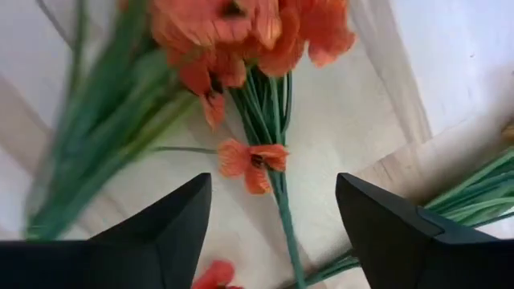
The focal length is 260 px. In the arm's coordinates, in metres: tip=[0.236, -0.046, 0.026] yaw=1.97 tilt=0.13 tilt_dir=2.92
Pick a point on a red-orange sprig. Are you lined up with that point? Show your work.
Red-orange sprig: at (257, 120)
Where the gripper would land: (275, 172)
Error right in the picture ≈ -0.008 m
Error up in the picture ≈ 0.024 m
Picture right, in the arm's axes = (cos(yaw), sin(yaw)) = (cos(1.97), sin(1.97)) = (-0.389, 0.921)
Picture up, in the arm's axes = (-sin(yaw), cos(yaw)) = (-0.921, -0.389)
Move = error right × picture right + error up × picture up = -0.008 × (-0.389, 0.921) + 0.024 × (-0.921, -0.389) = (-0.019, -0.017) m
Target = tip + move = (0.236, -0.046) + (-0.019, -0.017) = (0.217, -0.063) m
Distance to move = √((-0.019)² + (-0.017)²) = 0.025 m
Lined up (within 0.02 m)? 0.025 ≥ 0.02, so no
